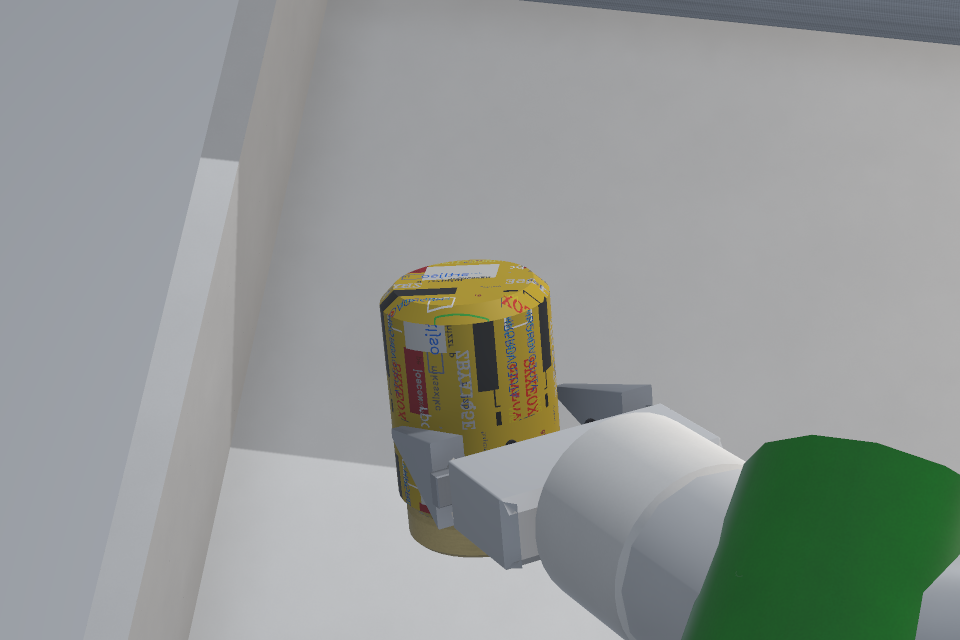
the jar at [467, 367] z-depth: 788mm
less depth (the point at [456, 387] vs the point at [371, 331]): the point at [456, 387]
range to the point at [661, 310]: 1127mm
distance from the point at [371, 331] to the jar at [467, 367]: 341mm
